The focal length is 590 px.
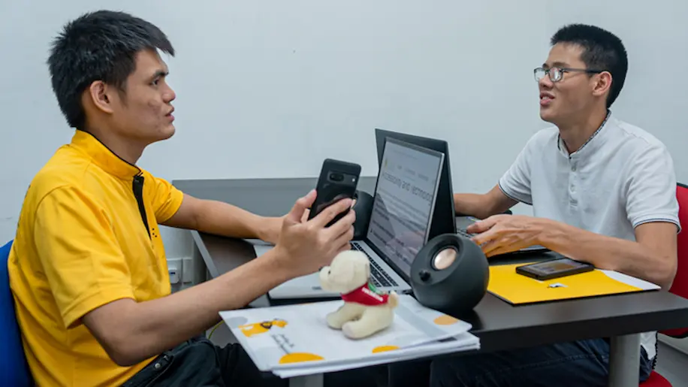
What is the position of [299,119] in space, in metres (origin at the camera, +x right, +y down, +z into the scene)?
(-0.19, -0.31, 2.51)

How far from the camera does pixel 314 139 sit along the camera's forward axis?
254 cm

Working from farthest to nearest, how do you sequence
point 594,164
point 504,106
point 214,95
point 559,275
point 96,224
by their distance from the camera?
point 504,106 > point 214,95 > point 594,164 > point 559,275 > point 96,224

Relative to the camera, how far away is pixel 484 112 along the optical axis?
2.80 metres

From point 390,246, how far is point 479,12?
6.08ft

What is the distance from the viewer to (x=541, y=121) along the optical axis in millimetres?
2871

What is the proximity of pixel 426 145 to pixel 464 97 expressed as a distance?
5.72 ft

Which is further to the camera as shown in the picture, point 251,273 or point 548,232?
point 548,232

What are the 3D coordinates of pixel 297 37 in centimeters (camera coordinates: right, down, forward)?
(-19, -65, 246)

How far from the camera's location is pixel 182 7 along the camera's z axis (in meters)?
2.33

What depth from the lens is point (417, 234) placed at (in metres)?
1.08

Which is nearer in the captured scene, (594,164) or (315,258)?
(315,258)

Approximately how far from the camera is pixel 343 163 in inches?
40.5

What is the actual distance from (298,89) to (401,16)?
57 centimetres

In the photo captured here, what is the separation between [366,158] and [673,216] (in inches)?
58.3

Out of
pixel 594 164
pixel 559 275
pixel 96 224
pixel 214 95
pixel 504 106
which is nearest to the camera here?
pixel 96 224

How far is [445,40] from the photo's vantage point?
268cm

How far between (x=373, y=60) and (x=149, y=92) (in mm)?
1568

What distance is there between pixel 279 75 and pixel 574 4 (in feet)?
4.52

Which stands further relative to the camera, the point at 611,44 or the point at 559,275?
the point at 611,44

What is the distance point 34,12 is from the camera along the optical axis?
86.4 inches

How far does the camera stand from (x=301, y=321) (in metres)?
0.87

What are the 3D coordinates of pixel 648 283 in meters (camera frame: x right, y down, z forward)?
(0.55, 0.16, 1.07)
